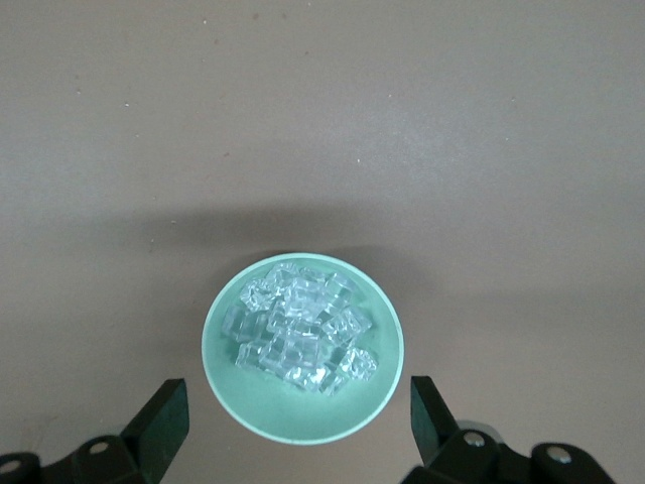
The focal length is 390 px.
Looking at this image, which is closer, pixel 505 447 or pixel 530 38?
pixel 505 447

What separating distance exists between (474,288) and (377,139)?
0.14 metres

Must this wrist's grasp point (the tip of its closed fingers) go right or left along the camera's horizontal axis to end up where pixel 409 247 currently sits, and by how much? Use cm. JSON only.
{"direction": "right", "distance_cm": 7.6}

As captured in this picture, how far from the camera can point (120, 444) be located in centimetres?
10.6

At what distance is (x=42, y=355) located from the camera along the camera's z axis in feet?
1.05

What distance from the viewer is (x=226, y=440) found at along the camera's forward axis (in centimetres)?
32.8

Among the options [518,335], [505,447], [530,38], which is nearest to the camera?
[505,447]

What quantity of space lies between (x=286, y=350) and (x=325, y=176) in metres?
0.13

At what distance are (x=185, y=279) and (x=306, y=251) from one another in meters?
0.10

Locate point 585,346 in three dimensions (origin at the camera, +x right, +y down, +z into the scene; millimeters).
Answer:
(208, 82, 309)

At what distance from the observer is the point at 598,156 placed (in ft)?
0.94

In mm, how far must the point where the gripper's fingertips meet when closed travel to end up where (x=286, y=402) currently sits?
145

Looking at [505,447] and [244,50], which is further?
[244,50]

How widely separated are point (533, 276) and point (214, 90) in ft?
0.92

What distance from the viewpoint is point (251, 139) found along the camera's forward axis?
291mm

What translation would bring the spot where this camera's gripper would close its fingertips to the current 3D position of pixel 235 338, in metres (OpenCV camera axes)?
(-0.053, 0.007, 0.112)

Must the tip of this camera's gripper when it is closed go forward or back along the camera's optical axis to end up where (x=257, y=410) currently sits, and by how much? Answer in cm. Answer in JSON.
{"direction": "forward", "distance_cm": 11.7}

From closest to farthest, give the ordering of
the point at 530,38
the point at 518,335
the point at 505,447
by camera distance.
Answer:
the point at 505,447 → the point at 530,38 → the point at 518,335

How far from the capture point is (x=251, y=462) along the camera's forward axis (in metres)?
0.33

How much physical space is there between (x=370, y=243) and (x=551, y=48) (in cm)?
19.1

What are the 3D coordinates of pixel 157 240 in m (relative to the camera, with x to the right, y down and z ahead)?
(-0.130, -0.002, 0.304)

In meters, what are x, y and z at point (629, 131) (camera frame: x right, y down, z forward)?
(0.224, -0.082, 0.284)

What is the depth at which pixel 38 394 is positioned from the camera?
32.5cm

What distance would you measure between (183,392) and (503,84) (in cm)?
28.5

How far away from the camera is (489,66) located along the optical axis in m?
0.28

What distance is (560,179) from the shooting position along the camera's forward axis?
290mm

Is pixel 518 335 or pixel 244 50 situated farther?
pixel 518 335
